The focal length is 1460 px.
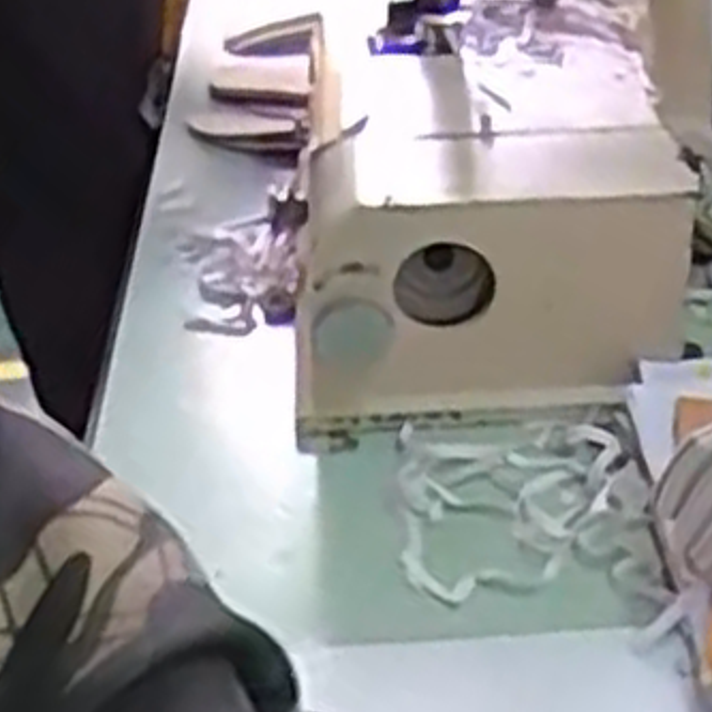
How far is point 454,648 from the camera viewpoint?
715 millimetres

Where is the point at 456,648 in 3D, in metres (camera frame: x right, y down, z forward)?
(0.049, 0.143, 0.715)

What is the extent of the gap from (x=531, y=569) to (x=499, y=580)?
1.8 centimetres

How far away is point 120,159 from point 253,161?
121 millimetres

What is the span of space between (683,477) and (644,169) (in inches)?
8.16

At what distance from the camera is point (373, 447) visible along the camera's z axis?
0.87 metres

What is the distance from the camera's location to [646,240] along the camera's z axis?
0.82 meters

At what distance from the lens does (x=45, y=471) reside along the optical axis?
37.6 centimetres

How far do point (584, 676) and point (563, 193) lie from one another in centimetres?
27.4

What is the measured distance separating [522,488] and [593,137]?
0.22m

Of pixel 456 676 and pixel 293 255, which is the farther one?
pixel 293 255

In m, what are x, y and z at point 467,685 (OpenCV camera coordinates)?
(0.053, 0.156, 0.696)

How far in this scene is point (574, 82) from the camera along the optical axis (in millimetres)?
947

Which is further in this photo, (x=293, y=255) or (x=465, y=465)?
(x=293, y=255)

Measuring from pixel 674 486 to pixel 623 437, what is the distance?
0.13 meters

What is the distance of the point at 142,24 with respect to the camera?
4.290ft

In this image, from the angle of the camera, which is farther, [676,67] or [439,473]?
[676,67]

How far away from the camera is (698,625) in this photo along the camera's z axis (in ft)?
2.30

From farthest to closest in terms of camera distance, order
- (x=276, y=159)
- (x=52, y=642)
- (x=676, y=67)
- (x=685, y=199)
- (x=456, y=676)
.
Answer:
(x=276, y=159) → (x=676, y=67) → (x=685, y=199) → (x=456, y=676) → (x=52, y=642)

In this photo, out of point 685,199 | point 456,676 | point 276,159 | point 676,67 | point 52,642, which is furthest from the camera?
point 276,159

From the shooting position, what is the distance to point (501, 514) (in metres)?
0.80

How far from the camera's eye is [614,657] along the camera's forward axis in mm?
702

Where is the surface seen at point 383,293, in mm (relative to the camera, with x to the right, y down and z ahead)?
(16, -35, 826)
